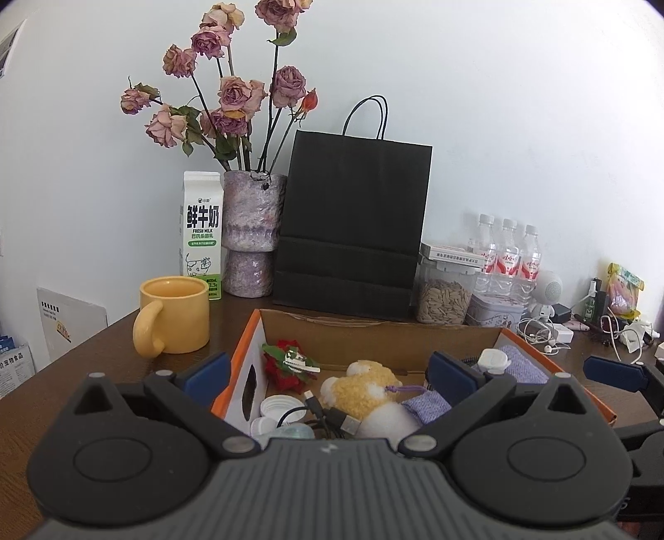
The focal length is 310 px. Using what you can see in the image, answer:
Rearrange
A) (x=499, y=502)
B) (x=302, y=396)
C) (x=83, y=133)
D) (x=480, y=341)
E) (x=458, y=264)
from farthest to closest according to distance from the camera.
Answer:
(x=83, y=133), (x=458, y=264), (x=480, y=341), (x=302, y=396), (x=499, y=502)

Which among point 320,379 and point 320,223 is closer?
point 320,379

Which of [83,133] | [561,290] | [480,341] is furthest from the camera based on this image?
[83,133]

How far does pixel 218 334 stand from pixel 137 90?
19.47 inches

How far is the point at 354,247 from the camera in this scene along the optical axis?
55.2 cm

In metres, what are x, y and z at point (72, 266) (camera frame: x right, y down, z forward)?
(-0.819, -0.035, 0.730)

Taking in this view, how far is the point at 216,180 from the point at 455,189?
19.31 inches

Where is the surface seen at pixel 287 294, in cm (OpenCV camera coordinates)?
(-8.1, 3.1, 58.0)

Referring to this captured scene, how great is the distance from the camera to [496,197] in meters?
0.61

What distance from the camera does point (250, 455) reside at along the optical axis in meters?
0.06

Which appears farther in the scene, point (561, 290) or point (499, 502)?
point (561, 290)

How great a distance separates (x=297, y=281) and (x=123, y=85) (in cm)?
75.3

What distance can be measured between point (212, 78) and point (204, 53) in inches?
10.34

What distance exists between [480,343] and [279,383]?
0.27 metres

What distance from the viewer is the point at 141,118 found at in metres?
0.62

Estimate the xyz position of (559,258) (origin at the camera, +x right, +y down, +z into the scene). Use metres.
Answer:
(0.581, -0.049, 0.629)

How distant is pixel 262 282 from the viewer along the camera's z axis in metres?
0.60

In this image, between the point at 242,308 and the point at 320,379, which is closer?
the point at 320,379

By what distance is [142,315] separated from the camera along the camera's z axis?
29.5cm

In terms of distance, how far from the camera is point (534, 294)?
61.7 cm

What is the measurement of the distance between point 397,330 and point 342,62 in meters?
0.58

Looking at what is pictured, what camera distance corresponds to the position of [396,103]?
0.58 metres

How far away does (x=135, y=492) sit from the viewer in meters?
0.04
